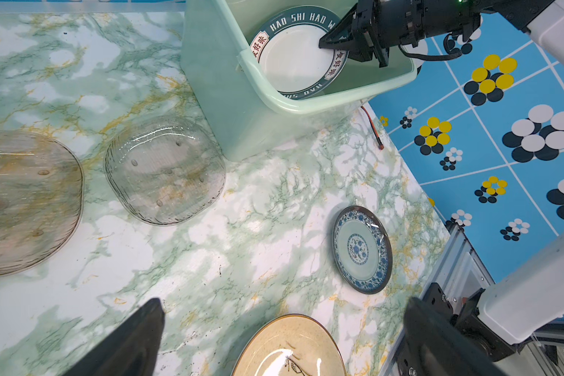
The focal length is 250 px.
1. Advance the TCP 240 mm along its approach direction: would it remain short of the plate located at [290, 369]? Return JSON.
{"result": false}
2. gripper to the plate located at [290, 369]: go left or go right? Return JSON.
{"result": "right"}
